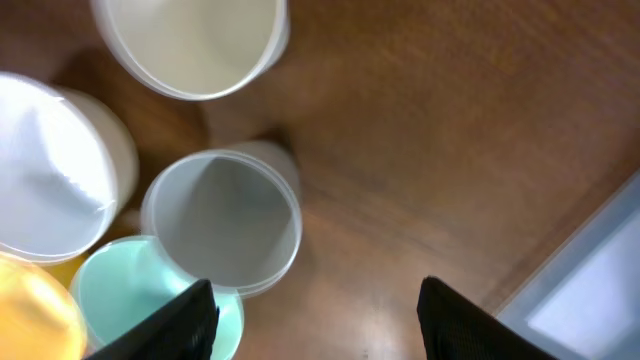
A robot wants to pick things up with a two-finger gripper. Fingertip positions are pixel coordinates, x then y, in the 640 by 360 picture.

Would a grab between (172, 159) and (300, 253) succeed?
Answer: Yes

